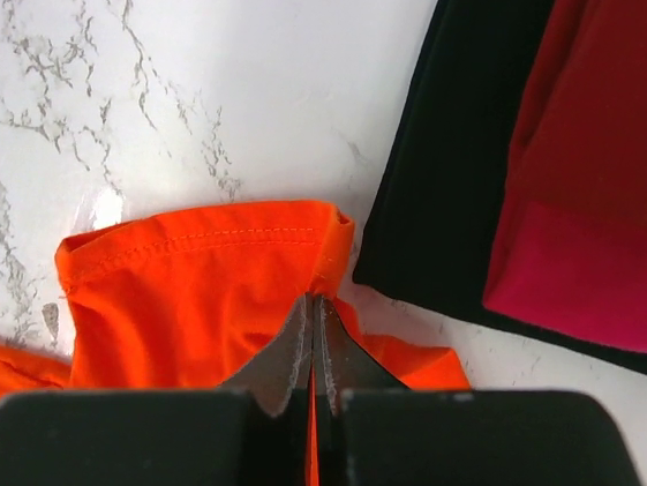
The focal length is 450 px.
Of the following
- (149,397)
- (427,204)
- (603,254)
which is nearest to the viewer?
(149,397)

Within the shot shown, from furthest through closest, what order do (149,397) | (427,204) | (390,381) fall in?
1. (427,204)
2. (390,381)
3. (149,397)

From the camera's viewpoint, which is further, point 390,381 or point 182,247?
point 182,247

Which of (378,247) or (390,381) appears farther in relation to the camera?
(378,247)

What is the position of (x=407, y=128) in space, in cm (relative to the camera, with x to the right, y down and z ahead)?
(3.2, -4.3, 17.2)

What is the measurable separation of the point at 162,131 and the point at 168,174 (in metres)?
0.018

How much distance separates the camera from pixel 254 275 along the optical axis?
0.187 meters

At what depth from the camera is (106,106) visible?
0.185 metres

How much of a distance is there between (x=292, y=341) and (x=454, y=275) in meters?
0.092

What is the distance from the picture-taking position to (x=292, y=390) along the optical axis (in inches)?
3.06

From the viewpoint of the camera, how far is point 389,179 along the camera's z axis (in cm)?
18.8

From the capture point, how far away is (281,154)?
19.2 centimetres

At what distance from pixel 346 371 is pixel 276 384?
0.015m

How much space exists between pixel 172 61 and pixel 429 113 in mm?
106

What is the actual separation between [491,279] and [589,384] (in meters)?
0.101

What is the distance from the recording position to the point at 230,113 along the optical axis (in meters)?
0.188

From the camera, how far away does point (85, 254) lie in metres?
0.180

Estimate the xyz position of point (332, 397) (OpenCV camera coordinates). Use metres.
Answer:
(0.001, 0.025, 0.072)

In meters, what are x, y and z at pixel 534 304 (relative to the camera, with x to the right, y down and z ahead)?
(0.074, 0.021, 0.157)

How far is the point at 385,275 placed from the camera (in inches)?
6.99

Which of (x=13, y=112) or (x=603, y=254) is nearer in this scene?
(x=603, y=254)

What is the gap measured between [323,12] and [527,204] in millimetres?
112

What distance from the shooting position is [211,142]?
18.9 centimetres
